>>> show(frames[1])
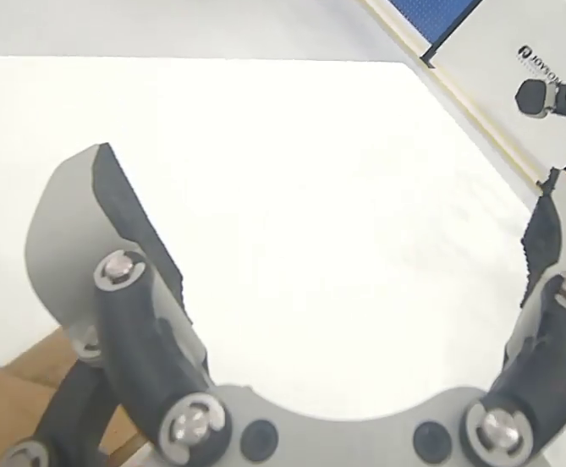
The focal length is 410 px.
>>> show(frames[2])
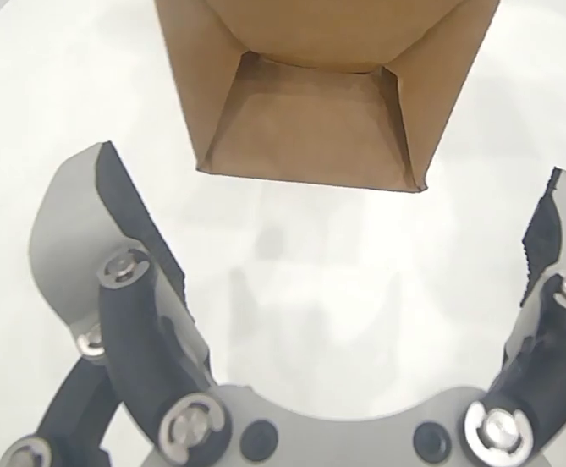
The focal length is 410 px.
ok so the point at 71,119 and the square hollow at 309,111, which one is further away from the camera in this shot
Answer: It would be the point at 71,119.
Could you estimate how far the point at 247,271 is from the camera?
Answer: Approximately 31.6 cm.
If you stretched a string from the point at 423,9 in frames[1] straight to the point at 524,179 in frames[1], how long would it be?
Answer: approx 164.0 cm
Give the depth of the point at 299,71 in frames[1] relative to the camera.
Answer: It's 56.8 cm away.
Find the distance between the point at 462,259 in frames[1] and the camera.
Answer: 54.5 cm or so.
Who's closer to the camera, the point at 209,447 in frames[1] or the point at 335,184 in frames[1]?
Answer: It's the point at 209,447 in frames[1].
